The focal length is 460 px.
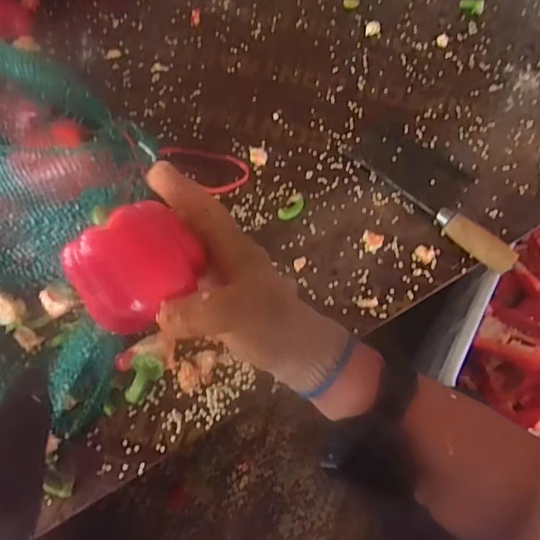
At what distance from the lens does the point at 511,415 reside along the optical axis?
2.018ft

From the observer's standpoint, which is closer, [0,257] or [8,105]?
[0,257]

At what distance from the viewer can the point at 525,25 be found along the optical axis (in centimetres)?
68.4

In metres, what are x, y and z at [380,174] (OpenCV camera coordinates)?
(0.140, -0.122, 0.589)

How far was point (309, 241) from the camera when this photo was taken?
1.845 feet

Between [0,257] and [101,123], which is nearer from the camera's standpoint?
[0,257]

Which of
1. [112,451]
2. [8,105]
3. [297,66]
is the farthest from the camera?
[297,66]

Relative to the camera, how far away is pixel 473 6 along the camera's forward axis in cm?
68.6

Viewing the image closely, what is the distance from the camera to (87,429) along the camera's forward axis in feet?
1.545

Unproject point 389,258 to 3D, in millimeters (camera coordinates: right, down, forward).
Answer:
(143, -13, 552)

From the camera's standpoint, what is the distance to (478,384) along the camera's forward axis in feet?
2.125

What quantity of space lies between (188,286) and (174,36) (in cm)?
53.5

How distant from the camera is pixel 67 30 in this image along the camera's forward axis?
678 mm

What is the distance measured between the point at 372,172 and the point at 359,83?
15.0 centimetres

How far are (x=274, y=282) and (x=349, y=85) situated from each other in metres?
0.448

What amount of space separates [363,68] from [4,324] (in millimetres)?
566

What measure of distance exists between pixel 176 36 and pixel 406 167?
1.283 ft

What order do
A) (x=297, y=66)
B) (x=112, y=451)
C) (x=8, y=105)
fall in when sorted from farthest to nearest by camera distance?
(x=297, y=66), (x=8, y=105), (x=112, y=451)

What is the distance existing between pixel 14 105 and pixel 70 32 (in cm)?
22.5

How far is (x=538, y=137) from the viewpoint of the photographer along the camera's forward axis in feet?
2.011

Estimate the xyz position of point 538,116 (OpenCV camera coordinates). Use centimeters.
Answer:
(36.3, -20.7, 62.6)

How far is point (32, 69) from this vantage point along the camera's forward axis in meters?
0.572
